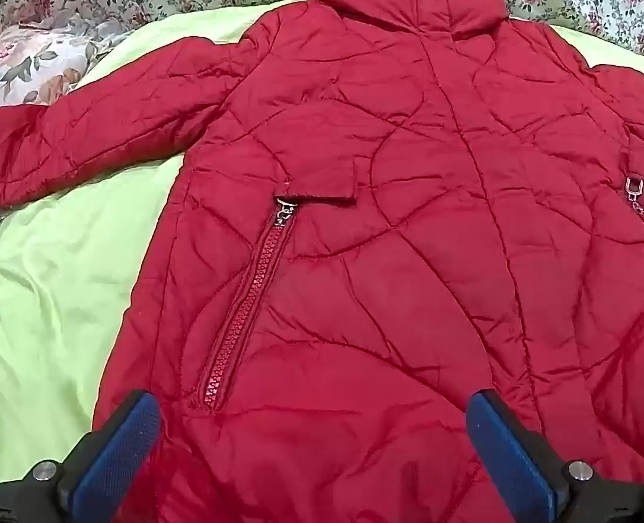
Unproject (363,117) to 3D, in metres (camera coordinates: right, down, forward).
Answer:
(0.034, -0.118, 0.282)

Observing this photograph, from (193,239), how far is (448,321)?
0.158 meters

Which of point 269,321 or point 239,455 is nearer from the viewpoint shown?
point 239,455

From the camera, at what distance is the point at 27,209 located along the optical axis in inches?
12.01

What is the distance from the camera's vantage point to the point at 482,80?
32.5 centimetres

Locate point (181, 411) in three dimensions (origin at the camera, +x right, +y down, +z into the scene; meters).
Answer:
(-0.070, 0.074, 0.161)

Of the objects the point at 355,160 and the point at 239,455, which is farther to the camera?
the point at 355,160

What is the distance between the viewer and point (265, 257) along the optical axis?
224mm

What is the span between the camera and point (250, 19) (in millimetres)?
388

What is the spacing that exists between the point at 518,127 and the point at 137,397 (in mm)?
349

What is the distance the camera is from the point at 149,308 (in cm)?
17.6

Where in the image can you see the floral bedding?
(3, 70)

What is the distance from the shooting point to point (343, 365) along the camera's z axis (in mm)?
185

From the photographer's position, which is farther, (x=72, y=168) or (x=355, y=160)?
(x=72, y=168)

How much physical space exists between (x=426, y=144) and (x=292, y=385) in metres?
0.205

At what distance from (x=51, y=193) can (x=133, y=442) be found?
0.354 m

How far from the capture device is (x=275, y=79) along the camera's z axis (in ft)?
0.996

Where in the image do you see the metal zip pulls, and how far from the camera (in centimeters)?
(283,210), 24.4 centimeters

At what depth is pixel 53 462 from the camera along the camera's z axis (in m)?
0.060
